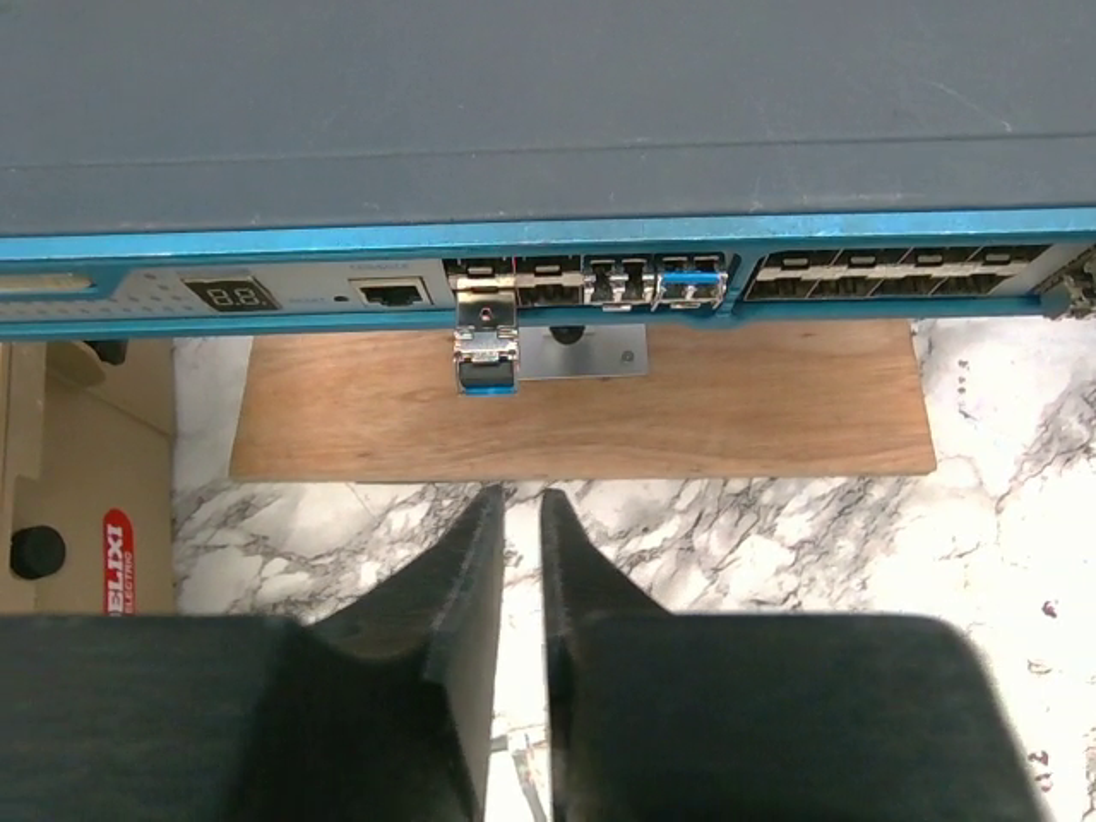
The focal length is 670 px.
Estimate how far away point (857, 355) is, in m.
0.43
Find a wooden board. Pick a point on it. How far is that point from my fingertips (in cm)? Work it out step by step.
Where the fingertips would meet: pixel (523, 504), depth ≈ 14.9 cm
Wooden board: pixel (805, 398), depth ≈ 41.9 cm
Ahead = object depth - fingertip depth = 41.9 - 14.9 = 27.0 cm
Right of the fingertips ≈ 16.5 cm
Down from the fingertips ≈ -3.2 cm
Total distance = √(ahead² + right² + down²) = √(27.0² + 16.5² + (-3.2)²) = 31.8 cm
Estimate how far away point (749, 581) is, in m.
0.40
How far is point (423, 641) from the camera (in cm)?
6.8
